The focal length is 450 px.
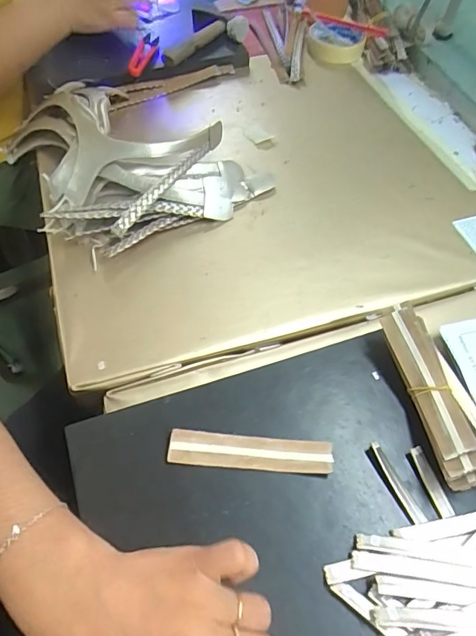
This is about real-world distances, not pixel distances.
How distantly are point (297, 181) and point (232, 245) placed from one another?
0.415 feet

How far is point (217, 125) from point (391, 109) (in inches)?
10.32

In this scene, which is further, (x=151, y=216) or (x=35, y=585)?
(x=151, y=216)

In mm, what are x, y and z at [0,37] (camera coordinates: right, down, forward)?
(-302, -356, 576)

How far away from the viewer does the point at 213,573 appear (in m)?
0.25

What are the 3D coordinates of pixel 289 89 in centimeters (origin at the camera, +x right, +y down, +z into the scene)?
(7.3, -32.3, 64.2)

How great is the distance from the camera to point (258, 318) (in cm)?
43.8

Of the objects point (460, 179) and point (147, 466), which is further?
point (460, 179)

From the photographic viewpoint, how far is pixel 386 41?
0.65 m

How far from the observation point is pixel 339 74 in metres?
0.68

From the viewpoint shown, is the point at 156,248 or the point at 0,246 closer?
the point at 156,248

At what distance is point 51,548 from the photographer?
24.4 cm

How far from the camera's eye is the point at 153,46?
25.43 inches

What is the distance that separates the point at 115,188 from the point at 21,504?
334 mm

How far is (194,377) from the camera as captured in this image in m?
0.41

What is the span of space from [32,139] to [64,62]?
5.92 inches

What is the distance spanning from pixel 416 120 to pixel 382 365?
1.292 feet

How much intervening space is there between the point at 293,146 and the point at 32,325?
86.1cm

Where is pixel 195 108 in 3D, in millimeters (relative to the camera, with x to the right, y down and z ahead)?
(-57, -282, 612)

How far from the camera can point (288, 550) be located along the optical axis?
308 mm

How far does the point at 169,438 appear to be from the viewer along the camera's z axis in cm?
34.2

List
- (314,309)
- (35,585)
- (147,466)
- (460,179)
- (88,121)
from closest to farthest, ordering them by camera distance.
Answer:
1. (35,585)
2. (147,466)
3. (314,309)
4. (88,121)
5. (460,179)

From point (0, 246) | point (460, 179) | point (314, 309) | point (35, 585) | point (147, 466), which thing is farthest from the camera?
point (0, 246)
